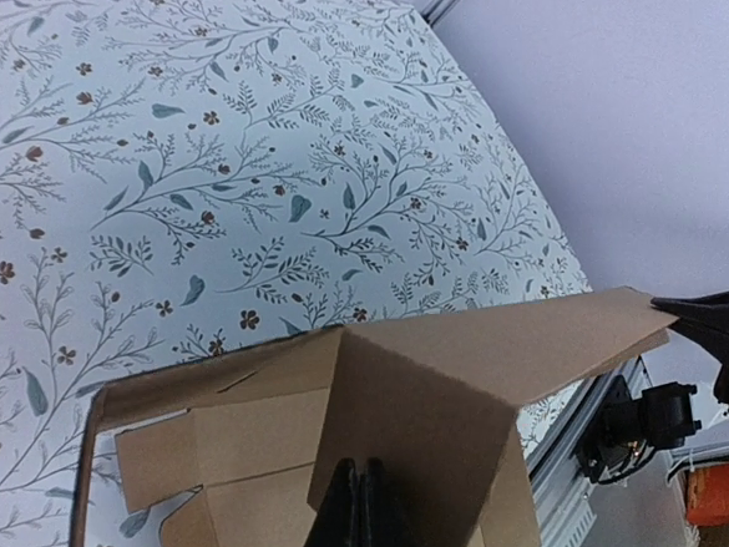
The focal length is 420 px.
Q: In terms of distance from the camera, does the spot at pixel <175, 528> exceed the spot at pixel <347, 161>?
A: Nope.
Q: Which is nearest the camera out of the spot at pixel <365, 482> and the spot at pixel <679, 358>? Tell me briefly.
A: The spot at pixel <365, 482>, I think.
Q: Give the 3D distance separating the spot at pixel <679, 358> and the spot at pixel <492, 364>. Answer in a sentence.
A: It comes to 779mm.
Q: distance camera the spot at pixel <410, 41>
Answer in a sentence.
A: I'd estimate 627mm.
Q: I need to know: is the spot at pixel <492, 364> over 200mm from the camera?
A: Nope.
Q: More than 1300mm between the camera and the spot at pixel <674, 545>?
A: Nope.
